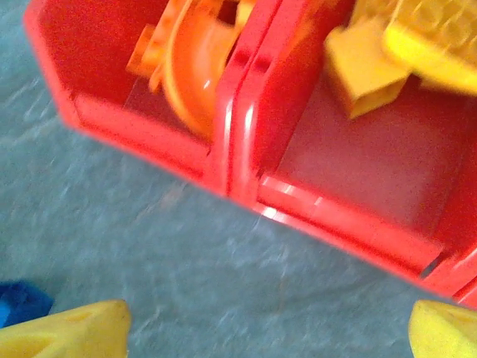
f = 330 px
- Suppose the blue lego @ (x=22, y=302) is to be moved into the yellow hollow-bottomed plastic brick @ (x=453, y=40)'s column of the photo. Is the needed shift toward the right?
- yes
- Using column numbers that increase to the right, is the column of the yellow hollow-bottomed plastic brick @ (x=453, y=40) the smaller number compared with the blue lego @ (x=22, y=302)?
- no
